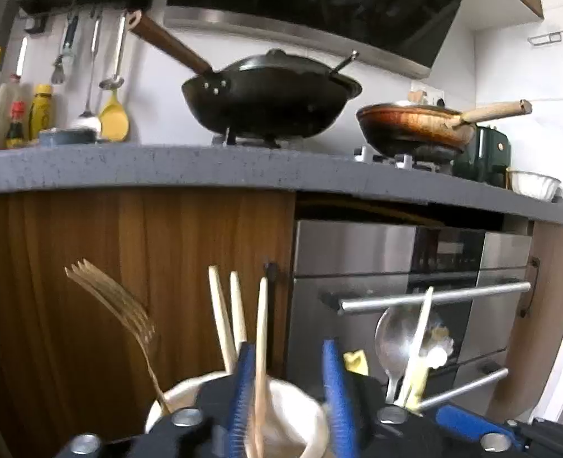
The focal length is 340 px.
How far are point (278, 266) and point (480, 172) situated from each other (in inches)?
38.08

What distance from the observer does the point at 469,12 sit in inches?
40.69

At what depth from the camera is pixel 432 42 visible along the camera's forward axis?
0.984 meters

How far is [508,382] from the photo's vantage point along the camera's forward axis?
73.1 cm

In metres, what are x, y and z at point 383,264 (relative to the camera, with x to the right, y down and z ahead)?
(0.152, 0.052, 0.498)

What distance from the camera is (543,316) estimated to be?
0.739m

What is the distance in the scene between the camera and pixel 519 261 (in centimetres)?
63.9

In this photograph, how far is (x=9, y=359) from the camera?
325 mm

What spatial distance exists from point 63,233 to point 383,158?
2.515 ft

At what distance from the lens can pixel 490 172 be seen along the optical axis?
1.046 m

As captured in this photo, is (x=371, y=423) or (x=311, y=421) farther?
(x=311, y=421)

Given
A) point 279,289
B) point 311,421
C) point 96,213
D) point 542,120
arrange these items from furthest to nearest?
point 542,120
point 279,289
point 96,213
point 311,421

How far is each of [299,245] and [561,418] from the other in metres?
1.237

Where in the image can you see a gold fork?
(124,317)

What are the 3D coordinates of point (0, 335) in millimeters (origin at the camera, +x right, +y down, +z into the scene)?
(-367, 124, 319)

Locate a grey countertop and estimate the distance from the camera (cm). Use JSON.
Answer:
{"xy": [180, 166], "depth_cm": 35.2}

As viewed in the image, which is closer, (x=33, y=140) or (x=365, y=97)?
(x=33, y=140)

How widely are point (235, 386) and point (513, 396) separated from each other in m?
1.071

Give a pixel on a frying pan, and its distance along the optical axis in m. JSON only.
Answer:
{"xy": [420, 124], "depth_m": 0.712}

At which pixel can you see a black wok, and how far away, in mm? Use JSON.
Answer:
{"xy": [270, 93], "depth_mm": 577}

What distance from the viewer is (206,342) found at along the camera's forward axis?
421 millimetres
